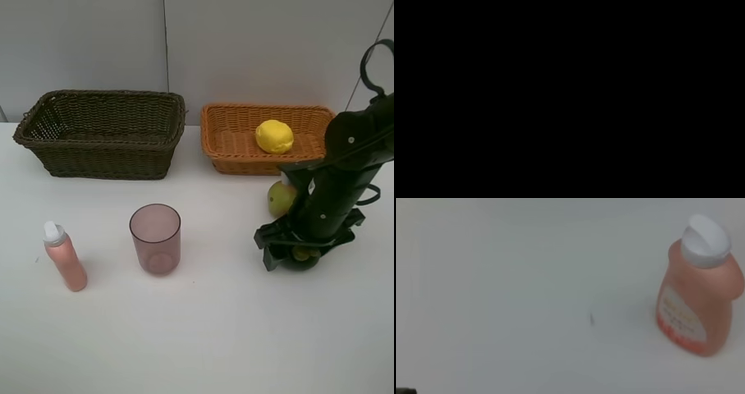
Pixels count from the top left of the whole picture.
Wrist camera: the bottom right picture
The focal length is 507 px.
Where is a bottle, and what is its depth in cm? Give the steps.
Position in the image: (698, 297)
Endpoints: (667, 273), (737, 298)
Span in the image = sqrt((737 - 667)^2 + (298 - 273)^2) = 74 px
Real span: about 4.6 cm
Distance = focal length * real span / span in the image = 507 * 4.6 / 74 = 31.5 cm
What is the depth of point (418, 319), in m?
0.398
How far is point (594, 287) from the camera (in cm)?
41.0
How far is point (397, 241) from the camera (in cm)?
44.4
